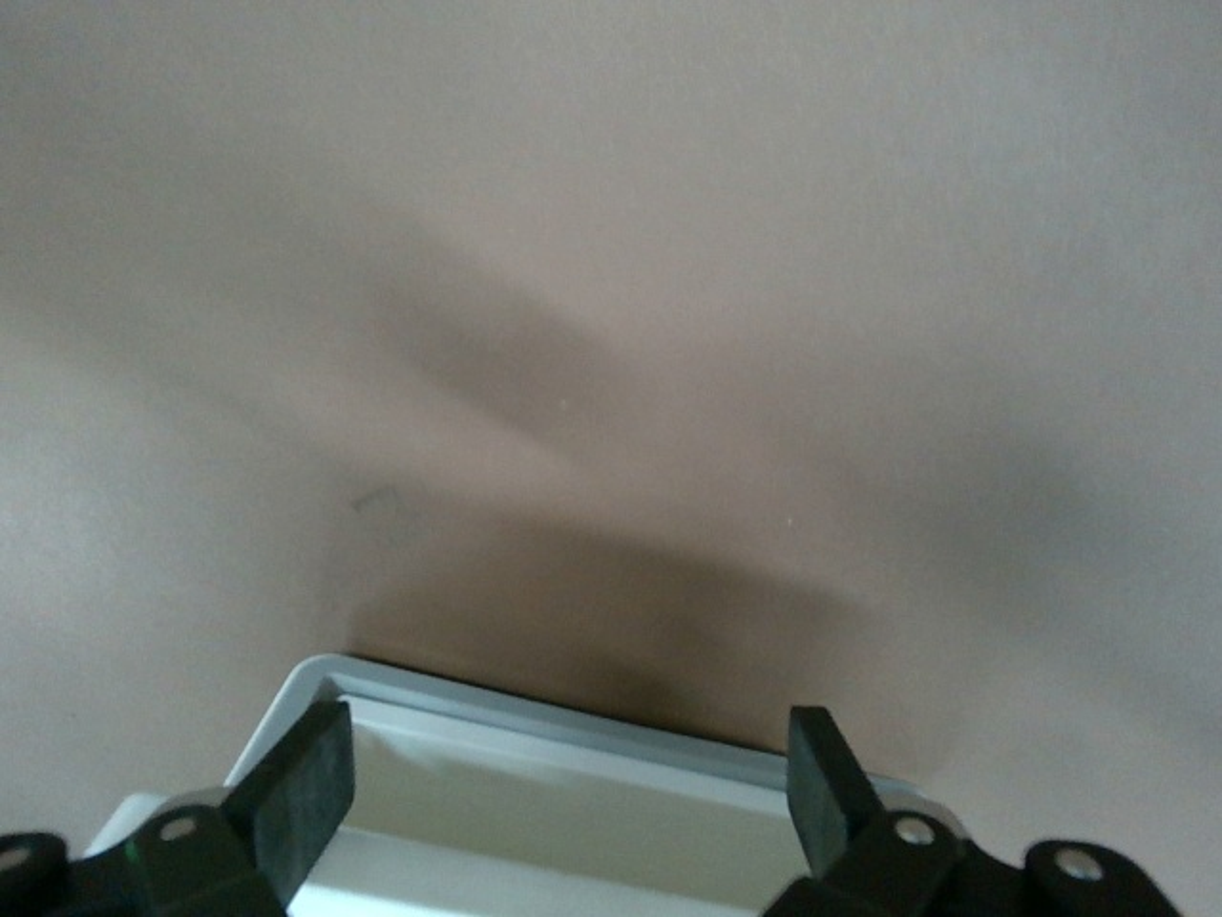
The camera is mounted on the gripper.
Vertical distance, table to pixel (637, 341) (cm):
0
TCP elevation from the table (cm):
12
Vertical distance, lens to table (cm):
24
